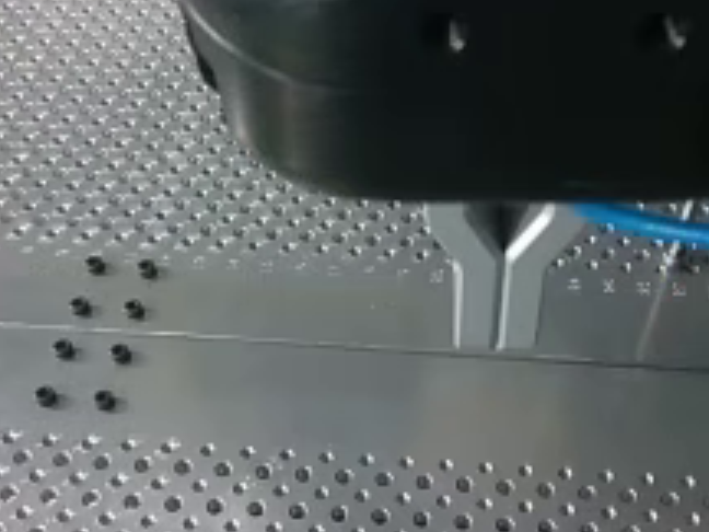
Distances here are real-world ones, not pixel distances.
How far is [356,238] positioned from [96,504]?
21.1cm

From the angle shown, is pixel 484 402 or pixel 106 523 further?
pixel 484 402

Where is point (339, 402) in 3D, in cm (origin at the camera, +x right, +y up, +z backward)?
(-0.8, -7.1, -52.1)

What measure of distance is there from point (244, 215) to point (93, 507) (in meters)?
0.202

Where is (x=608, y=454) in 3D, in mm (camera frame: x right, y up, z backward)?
(128, -95, -495)

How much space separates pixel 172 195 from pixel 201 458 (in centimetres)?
19.0

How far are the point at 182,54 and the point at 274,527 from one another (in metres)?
0.374

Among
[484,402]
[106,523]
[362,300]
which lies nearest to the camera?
[106,523]

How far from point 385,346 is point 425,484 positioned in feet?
0.278

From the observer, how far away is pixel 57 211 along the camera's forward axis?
620mm

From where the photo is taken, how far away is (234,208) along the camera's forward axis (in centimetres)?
61.7

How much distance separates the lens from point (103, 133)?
0.667m

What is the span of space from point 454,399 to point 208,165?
0.232m

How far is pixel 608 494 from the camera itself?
0.481 metres

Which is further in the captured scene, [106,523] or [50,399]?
[50,399]

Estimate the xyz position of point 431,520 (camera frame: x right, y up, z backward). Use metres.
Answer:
(0.037, -0.122, -0.475)

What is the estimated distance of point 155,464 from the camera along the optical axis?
501mm

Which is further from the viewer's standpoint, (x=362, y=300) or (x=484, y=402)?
(x=362, y=300)

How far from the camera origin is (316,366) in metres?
0.537

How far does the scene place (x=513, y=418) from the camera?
1.678ft

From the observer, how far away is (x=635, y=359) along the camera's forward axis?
53.3 centimetres

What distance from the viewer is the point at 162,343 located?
552 millimetres

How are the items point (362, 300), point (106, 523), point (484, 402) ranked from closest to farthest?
point (106, 523)
point (484, 402)
point (362, 300)
